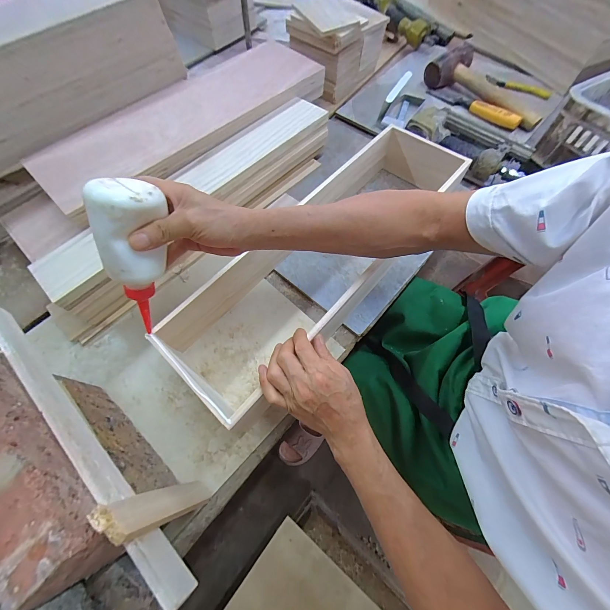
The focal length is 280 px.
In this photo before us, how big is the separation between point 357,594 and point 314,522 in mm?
123

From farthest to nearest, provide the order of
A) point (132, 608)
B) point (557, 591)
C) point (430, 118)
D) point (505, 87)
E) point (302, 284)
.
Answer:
point (505, 87), point (430, 118), point (302, 284), point (132, 608), point (557, 591)

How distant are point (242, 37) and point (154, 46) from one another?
0.400 m

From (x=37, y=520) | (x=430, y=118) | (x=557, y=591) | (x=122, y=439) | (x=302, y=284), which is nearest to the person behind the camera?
(x=37, y=520)

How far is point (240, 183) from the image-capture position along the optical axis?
480 mm

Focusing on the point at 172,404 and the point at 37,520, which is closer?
the point at 37,520

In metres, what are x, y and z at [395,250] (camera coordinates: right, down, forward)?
(0.110, -0.066, 0.332)

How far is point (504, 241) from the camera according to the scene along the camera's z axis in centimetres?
25.4

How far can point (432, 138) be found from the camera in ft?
1.792

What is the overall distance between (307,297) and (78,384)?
0.344 metres

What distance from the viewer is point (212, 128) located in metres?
0.504

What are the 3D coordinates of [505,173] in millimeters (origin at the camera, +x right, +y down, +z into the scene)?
(387, -255, 532)

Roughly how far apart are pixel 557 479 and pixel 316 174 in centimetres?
59.6

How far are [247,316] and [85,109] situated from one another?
20.12 inches

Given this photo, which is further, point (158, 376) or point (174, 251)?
point (158, 376)

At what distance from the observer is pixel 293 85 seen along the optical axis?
1.802 feet

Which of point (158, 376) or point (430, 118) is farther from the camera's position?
point (430, 118)

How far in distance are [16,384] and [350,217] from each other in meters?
0.354

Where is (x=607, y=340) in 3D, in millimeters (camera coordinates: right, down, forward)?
(178, 21, 162)

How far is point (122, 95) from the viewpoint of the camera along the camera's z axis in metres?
0.538

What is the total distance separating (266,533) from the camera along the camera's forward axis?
86.0 cm

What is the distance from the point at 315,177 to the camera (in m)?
0.599

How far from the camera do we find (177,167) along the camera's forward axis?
18.00 inches
